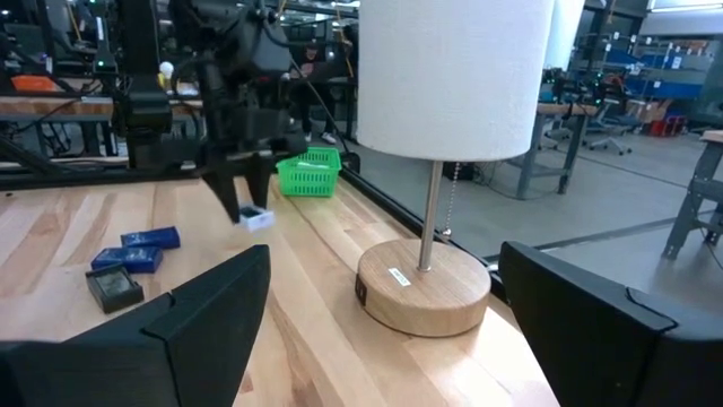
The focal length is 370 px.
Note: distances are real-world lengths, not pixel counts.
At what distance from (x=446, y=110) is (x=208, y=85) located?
280 mm

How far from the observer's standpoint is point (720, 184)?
2033mm

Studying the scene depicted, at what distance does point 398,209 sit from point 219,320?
0.53m

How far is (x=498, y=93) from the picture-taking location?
262mm

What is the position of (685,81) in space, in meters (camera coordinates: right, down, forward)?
(4.297, -1.591, 4.777)

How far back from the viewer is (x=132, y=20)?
0.56 metres

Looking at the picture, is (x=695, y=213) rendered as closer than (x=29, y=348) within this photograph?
No

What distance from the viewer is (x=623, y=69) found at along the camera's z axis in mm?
4674

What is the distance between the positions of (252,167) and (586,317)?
1.359 ft

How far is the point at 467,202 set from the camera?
312.6 cm

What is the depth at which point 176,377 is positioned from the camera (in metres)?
0.06

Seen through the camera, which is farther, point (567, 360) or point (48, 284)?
point (48, 284)

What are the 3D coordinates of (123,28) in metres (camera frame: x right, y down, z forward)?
(-0.359, -0.267, 0.558)

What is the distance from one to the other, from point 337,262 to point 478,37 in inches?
11.77

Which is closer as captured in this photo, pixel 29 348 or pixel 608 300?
pixel 29 348

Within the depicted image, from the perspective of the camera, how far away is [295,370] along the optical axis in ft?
0.98

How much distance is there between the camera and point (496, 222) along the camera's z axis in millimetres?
2786
